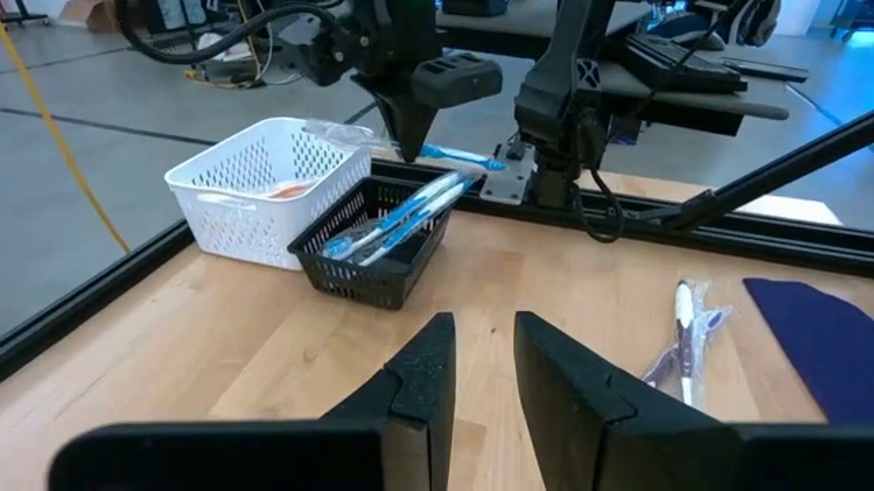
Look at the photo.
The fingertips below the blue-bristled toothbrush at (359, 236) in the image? Yes.
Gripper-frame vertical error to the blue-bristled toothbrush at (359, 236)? Down: 7.3 centimeters.
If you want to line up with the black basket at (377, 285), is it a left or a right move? Left.
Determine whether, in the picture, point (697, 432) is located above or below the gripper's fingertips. Below.
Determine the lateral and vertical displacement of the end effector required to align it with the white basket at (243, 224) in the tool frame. Left: 19.2 centimeters and down: 6.1 centimeters.
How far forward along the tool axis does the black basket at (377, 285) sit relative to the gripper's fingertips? About 24.6 centimeters.
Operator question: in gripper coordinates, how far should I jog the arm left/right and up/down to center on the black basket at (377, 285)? Left: 6.5 centimeters and down: 10.2 centimeters.
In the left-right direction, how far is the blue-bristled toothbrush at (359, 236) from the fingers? Left: 8.6 centimeters.
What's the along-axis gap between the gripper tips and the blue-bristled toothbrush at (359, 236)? About 29.3 centimeters.
